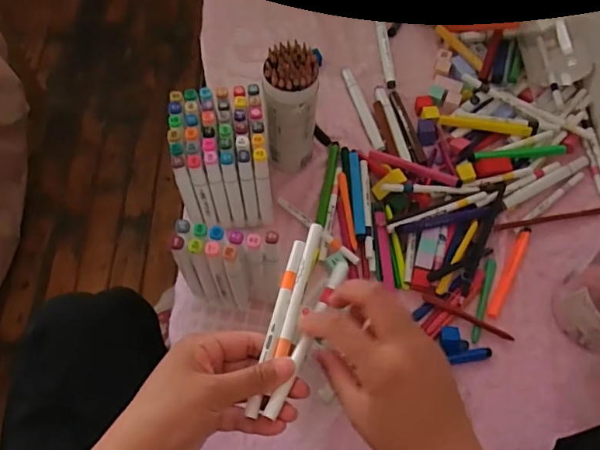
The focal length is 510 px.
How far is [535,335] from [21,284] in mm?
1107

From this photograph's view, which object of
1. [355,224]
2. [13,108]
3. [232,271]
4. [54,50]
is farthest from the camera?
[54,50]

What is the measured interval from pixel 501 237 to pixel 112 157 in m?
1.08

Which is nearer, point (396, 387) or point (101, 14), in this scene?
point (396, 387)

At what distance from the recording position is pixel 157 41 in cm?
157.6

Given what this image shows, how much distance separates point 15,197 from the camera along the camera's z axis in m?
1.21

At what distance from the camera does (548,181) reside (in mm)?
703

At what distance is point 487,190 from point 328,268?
0.24m

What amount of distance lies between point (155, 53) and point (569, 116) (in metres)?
1.23

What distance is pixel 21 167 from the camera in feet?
3.98

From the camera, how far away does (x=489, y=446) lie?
574mm

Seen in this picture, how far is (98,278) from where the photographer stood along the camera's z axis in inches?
47.94

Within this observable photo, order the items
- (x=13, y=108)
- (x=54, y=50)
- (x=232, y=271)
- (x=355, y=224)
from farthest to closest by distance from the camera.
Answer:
(x=54, y=50)
(x=13, y=108)
(x=355, y=224)
(x=232, y=271)

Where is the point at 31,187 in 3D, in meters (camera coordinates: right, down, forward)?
(-0.694, -0.097, 1.316)

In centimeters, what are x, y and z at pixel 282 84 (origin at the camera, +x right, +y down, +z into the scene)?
(-2.0, -15.4, 56.2)

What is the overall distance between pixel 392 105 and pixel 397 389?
51.9cm

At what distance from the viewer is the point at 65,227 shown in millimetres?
1267

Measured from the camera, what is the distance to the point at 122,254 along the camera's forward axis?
1.24 meters

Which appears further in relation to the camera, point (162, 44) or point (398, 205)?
point (162, 44)

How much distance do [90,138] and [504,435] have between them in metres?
1.27

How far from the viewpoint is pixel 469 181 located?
27.02 inches

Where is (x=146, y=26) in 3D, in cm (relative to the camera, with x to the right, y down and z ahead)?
(-47.6, -61.4, 158.4)

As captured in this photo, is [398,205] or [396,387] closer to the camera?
[396,387]
